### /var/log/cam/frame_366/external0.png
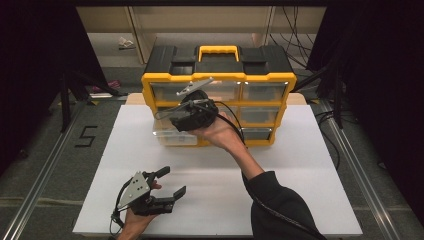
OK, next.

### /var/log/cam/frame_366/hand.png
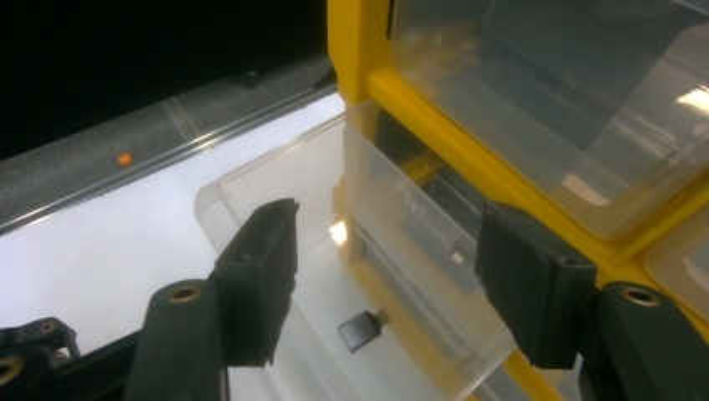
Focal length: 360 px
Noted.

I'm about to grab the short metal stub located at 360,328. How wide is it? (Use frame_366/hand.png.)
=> 0.014 meters
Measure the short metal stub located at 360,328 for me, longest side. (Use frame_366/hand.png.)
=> 0.025 meters
